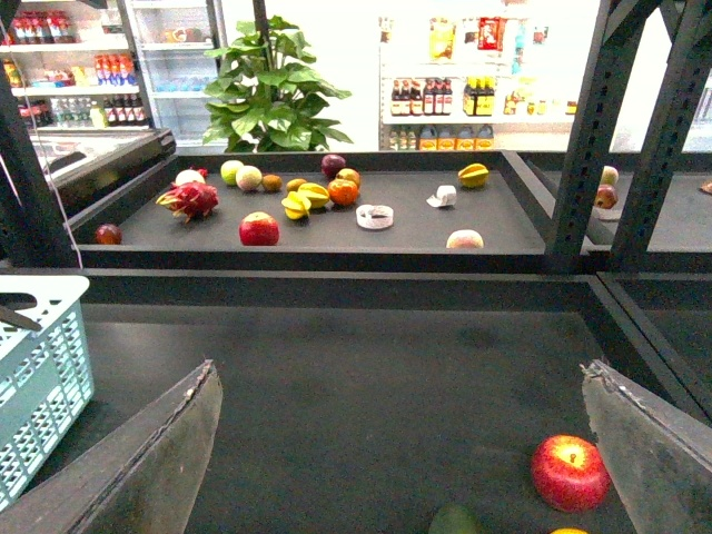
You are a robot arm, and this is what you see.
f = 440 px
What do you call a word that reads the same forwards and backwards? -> A word that reads the same in both directions is called a palindrome.
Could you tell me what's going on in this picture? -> A gripper's two jaws reach over a dark, mostly empty bin in a shop-like setting, with assorted fruit on a display behind it and shelves of bottled drinks in the background.
Estimate the camera's range to the point at (456,405). -> In camera coordinates, the point at (456,405) has a depth of 647 mm.
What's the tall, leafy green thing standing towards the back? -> A potted-style leafy plant
How far does the red apple located at (570,471) sit from the point at (456,405)? -> The segment joining the point at (456,405) and the red apple located at (570,471) has a length of 185 mm.
please estimate depth for the point at (357,329) -> The picture puts the point at (357,329) at a depth of 801 mm.
Which of the two, the red apple located at (570,471) or the point at (239,236), is further from the camera? -> Of the red apple located at (570,471) and the point at (239,236), the one with the larger depth is the point at (239,236).
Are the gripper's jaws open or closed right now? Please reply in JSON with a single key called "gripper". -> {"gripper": "open"}
